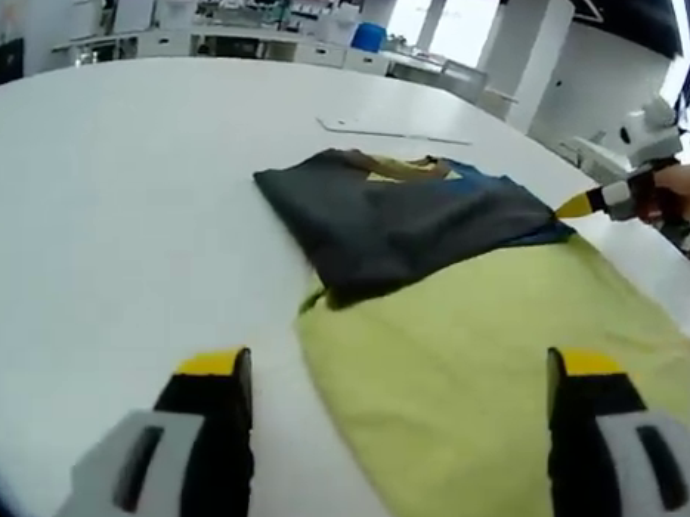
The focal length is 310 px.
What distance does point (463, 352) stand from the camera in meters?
0.167

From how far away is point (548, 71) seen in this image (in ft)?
10.081

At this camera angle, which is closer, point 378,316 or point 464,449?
point 464,449

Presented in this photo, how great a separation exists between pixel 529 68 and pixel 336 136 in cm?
414.1

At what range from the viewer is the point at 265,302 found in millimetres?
174

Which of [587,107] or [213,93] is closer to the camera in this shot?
[213,93]

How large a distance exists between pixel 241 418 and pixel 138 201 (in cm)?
20.5

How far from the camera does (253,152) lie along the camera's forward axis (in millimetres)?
307

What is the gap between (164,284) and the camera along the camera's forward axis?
0.539 ft

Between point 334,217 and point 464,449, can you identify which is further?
point 334,217

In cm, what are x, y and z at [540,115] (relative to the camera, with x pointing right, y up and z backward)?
(309.0, 226.4, -391.2)

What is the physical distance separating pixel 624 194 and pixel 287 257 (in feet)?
1.019

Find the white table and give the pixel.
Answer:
(73, 213)

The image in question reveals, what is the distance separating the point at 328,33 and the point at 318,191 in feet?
7.528

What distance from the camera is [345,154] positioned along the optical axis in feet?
1.033

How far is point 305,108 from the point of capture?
46.0cm

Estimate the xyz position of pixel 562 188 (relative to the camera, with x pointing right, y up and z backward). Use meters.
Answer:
(0.398, 0.123, -0.464)

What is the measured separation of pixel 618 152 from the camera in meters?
2.998
